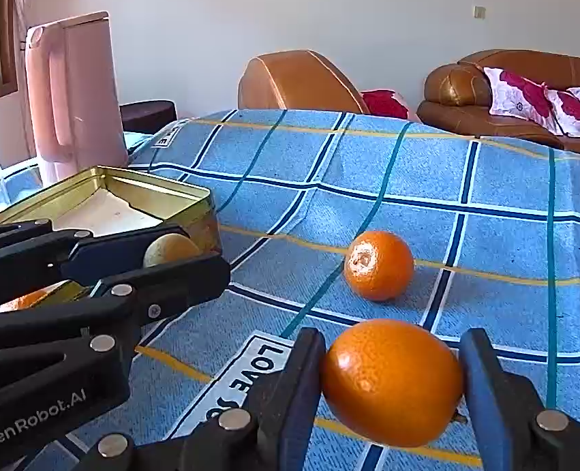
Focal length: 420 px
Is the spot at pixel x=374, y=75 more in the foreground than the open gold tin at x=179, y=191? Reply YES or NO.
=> NO
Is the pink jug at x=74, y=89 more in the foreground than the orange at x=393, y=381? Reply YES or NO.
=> NO
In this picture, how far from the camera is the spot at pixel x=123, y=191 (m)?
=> 0.415 m
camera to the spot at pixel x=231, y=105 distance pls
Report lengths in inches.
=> 99.0 in
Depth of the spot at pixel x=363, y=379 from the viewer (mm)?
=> 99 mm
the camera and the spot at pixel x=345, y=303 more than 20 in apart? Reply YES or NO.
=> NO
